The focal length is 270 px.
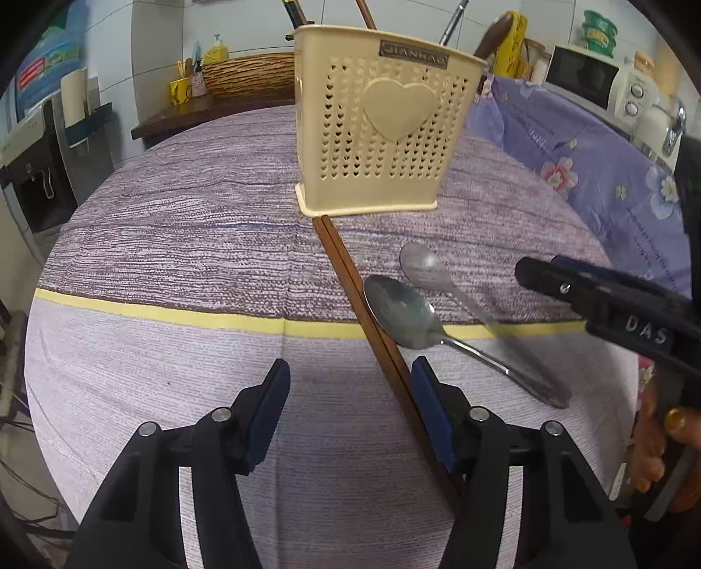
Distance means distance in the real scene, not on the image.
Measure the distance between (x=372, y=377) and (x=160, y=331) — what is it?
0.432 ft

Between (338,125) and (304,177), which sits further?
(304,177)

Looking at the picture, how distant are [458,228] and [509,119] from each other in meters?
0.875

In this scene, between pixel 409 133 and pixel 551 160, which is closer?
pixel 409 133

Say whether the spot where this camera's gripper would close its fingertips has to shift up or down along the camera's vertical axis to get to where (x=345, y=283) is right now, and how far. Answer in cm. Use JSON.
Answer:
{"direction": "up", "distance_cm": 4.1}

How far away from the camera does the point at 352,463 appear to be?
0.351ft

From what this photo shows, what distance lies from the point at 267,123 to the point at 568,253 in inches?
19.77

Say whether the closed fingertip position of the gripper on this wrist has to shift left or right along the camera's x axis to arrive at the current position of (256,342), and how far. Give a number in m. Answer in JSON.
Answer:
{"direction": "left", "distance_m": 0.052}

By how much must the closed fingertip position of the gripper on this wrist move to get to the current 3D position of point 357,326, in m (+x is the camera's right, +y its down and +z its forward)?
(0.004, -0.016, 0.024)

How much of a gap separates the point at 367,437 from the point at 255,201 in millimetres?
211

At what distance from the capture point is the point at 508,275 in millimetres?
198

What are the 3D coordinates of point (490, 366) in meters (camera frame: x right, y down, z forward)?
(0.086, 0.045, 0.145)

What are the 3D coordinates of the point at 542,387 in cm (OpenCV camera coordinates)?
(12.6, 6.2, 13.6)

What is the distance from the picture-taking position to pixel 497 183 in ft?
1.040

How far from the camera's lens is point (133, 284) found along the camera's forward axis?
0.154 meters

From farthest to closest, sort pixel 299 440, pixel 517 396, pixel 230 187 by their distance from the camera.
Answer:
1. pixel 230 187
2. pixel 517 396
3. pixel 299 440

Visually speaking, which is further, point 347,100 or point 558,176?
point 558,176

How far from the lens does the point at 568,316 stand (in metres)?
0.176

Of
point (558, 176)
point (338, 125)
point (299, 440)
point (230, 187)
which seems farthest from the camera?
point (558, 176)

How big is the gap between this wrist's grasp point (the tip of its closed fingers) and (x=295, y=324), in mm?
42

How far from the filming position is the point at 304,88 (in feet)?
0.440

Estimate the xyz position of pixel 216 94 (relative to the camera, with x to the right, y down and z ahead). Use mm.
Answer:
(-408, -602, 569)

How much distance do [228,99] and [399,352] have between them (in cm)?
85.6

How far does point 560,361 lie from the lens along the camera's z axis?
149 millimetres

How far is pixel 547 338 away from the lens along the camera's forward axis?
0.527ft

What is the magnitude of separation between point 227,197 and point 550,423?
0.916ft

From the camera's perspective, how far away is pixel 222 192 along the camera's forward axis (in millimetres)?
231
